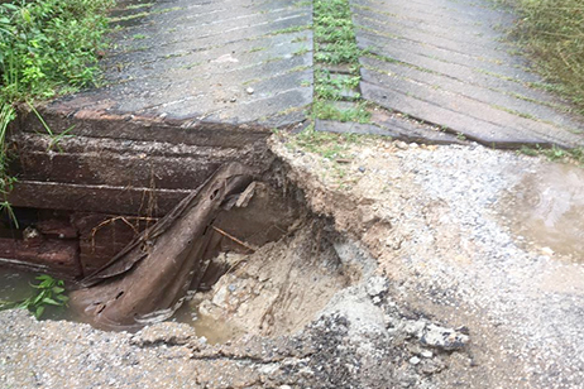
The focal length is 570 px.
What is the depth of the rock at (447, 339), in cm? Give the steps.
Edge pixels: (421, 331), (468, 344)
True size ≈ 17.4 cm
Size in the image = √((468 - 421)² + (344 - 331)²) = 49 px
Depth = focal length · true size / size in the image = 570 · 17.4 / 49 = 202.4 cm
